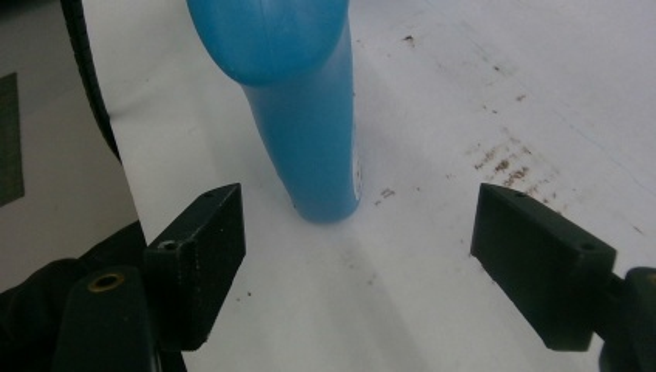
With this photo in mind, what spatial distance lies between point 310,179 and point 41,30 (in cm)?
172.7

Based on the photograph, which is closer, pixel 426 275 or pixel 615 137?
pixel 426 275

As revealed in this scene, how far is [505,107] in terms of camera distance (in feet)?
0.807

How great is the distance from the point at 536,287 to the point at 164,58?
1.114 ft

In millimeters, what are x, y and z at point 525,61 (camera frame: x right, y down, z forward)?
(155, -97, 261)

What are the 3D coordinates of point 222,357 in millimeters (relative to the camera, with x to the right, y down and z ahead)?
(-63, 102, 199)

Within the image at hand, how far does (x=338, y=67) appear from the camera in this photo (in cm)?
11.5

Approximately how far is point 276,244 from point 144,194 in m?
0.113

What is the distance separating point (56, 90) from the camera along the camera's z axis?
1173 mm

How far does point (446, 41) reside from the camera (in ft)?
0.915

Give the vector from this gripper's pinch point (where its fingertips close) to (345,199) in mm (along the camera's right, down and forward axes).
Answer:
(2, 1, 84)

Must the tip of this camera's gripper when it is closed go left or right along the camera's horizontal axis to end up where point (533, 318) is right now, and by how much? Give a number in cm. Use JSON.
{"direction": "right", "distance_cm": 4.0}

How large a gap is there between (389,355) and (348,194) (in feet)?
0.306

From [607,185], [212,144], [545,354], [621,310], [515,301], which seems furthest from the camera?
[212,144]

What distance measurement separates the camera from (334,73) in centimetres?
11.5

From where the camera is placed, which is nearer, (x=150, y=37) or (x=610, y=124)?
(x=610, y=124)

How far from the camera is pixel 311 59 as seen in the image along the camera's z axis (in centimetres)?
9.8

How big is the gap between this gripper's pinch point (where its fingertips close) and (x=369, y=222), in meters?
0.112

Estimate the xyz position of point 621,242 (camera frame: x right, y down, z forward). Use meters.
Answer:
(0.175, 0.034, 0.199)

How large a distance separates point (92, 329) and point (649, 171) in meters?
0.294

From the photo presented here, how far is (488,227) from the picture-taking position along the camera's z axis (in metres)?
0.096

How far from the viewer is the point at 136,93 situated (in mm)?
298

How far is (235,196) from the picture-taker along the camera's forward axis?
0.319ft

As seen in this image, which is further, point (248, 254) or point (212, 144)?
point (212, 144)

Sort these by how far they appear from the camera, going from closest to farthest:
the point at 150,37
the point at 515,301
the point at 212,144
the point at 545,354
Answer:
the point at 515,301 → the point at 545,354 → the point at 212,144 → the point at 150,37

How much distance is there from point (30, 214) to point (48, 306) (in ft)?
2.929

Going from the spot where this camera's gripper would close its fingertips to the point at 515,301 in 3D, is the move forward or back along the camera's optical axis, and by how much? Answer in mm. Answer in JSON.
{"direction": "back", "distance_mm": 27}
